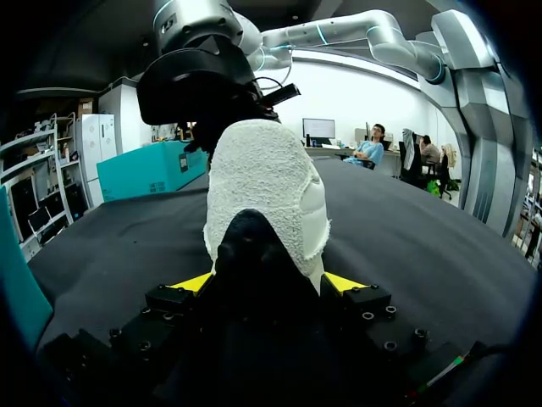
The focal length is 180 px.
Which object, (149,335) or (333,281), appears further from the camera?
(333,281)

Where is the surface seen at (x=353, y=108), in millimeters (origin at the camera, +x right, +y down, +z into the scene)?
(1648, -1962, 2837)

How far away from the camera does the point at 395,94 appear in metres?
2.648

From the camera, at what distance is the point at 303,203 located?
0.090 m

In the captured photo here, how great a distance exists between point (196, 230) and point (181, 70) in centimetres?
19.3

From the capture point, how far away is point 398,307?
0.089 m

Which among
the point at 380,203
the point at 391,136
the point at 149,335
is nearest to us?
the point at 149,335

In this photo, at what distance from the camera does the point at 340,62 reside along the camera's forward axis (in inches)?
93.51

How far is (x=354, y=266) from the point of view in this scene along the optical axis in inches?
5.57

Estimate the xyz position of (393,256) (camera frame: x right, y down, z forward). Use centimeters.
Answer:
(12.4, 4.8, 14.4)

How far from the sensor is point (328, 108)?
285.1cm

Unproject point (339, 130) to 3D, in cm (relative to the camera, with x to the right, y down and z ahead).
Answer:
(132.2, -148.1, 299.3)

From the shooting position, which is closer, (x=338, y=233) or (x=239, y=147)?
(x=239, y=147)

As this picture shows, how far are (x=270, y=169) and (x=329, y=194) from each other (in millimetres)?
273

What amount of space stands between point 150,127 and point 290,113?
110.94 inches

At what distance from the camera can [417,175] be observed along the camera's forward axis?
6.684 ft

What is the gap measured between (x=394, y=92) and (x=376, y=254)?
14.756ft

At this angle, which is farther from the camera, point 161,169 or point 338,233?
point 161,169

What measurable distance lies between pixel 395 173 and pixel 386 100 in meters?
1.684

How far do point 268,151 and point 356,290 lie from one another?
0.083 meters

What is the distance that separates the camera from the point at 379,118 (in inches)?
113.36

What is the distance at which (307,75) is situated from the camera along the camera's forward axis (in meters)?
2.625

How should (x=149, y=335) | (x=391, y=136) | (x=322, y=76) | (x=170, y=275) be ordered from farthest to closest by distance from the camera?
(x=391, y=136), (x=322, y=76), (x=170, y=275), (x=149, y=335)
